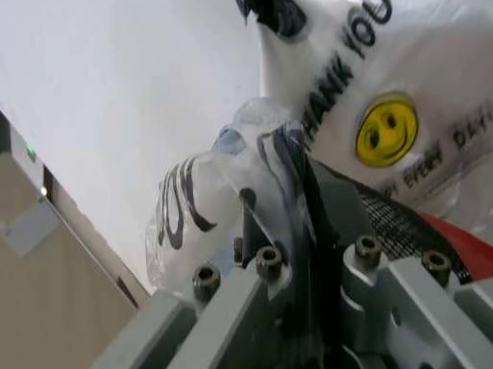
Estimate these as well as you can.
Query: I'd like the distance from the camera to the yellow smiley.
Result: 0.396 m
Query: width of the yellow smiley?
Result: 0.068 m
